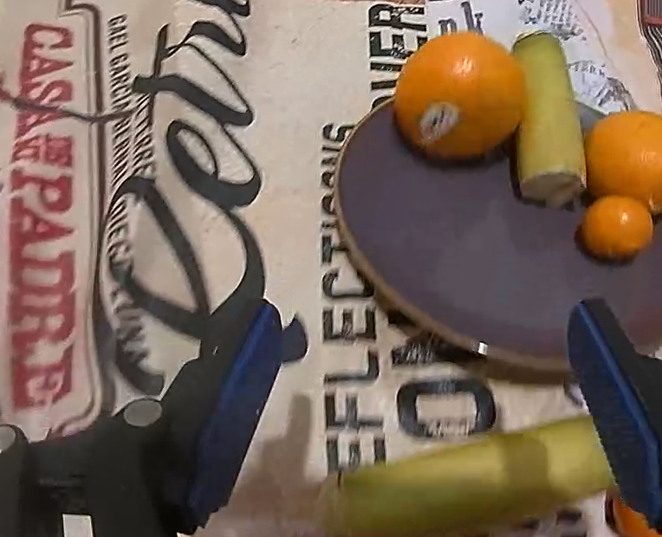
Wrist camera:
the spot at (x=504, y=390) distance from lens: 215 mm
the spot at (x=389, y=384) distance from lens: 217 mm
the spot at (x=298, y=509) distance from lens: 193 mm
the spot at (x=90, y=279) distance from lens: 239 mm
